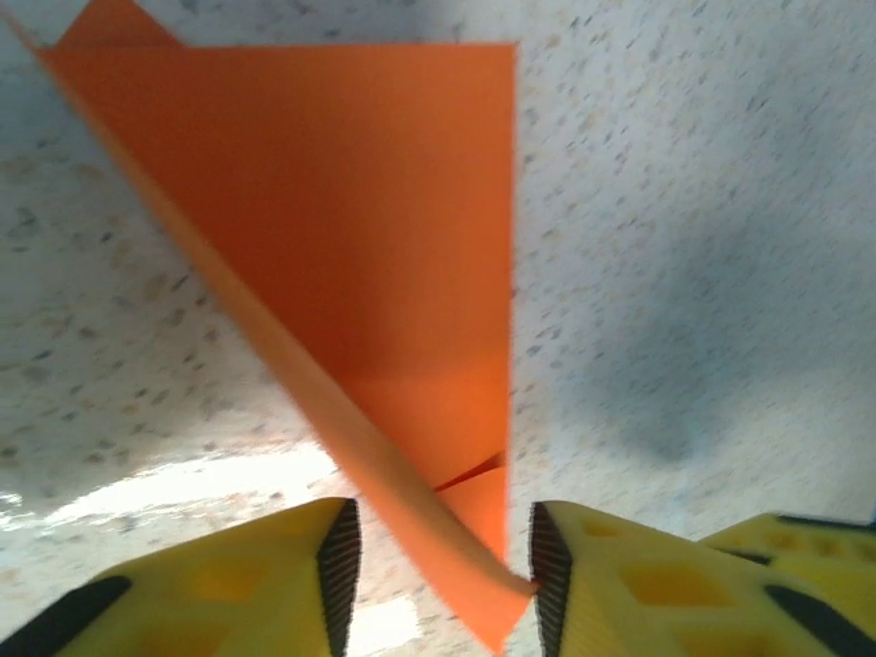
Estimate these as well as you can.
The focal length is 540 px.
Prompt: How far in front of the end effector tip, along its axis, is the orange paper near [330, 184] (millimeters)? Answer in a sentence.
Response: The orange paper near [330, 184] lies ahead of the gripper tips, along the gripper axis, by 41 millimeters.

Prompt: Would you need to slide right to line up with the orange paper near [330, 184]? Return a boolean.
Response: False

